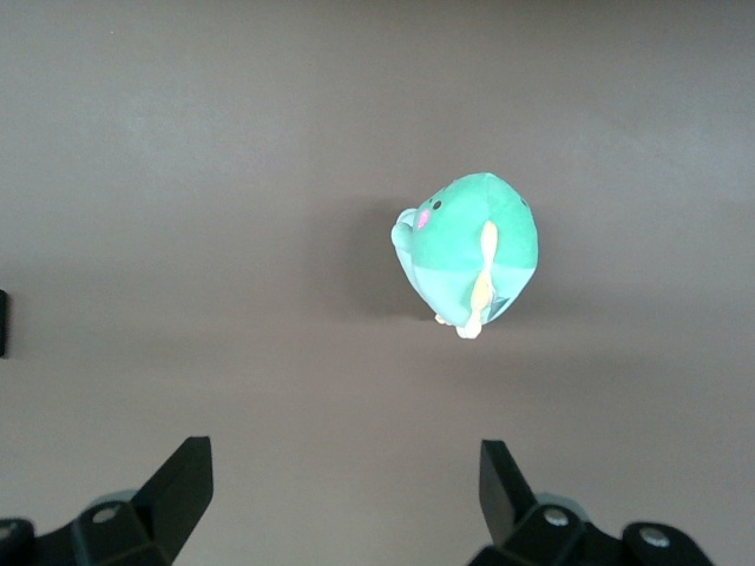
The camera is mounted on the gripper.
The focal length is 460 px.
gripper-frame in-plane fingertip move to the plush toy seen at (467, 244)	right 0.078 metres, up 0.069 metres
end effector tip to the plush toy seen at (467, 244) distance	0.213 metres
